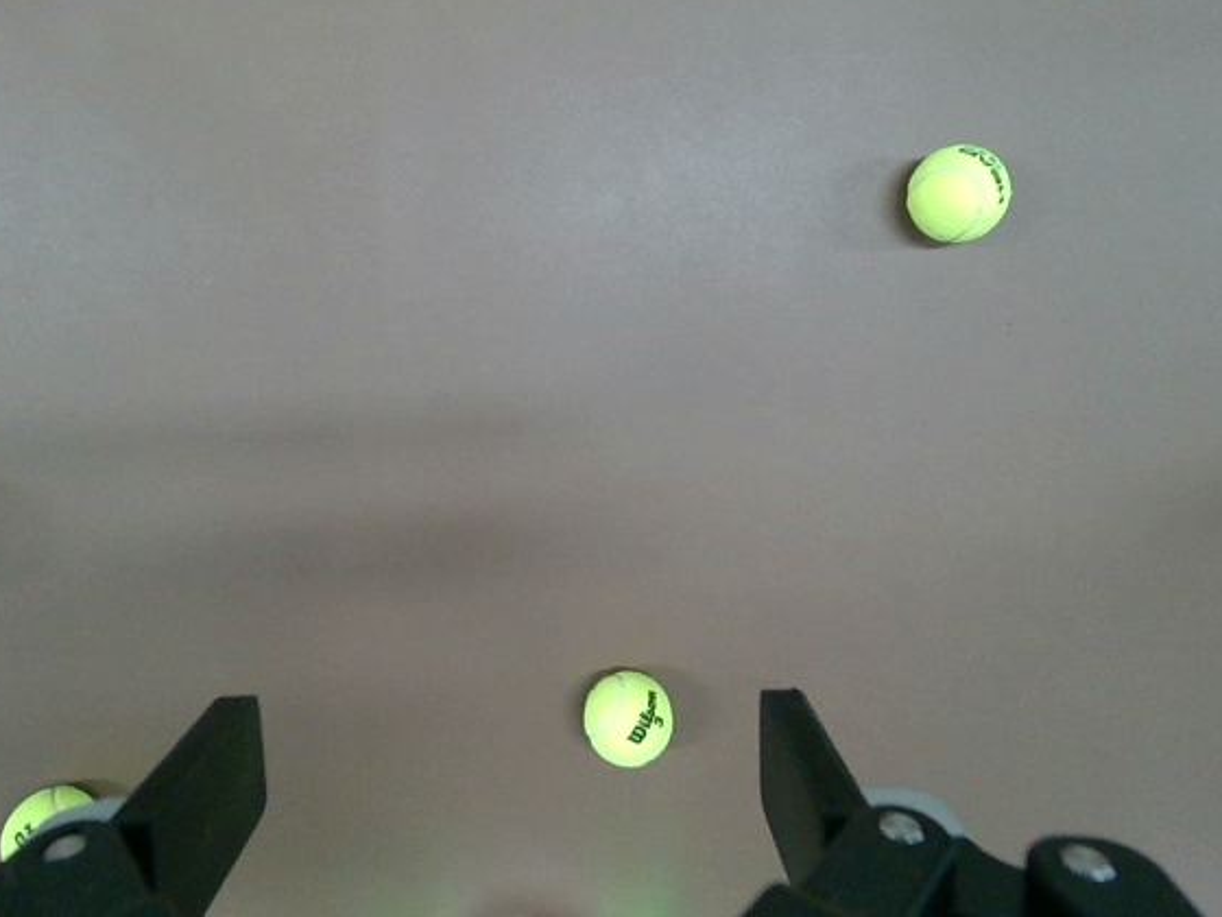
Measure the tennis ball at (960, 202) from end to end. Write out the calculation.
Physical span ≈ 6.4 cm
Edges: (960, 145), (960, 241)
Span in pixels = 241 - 145 = 96 px
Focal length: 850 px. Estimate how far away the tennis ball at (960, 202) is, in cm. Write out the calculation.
Distance = focal length · physical span / span in pixels = 850 · 6.4 / 96 = 56.7 cm
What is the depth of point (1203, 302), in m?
0.633
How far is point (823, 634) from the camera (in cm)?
67.3
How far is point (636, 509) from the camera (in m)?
0.659
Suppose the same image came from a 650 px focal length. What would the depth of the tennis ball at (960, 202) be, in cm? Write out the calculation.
Distance = focal length · physical span / span in pixels = 650 · 6.4 / 96 = 43.3 cm
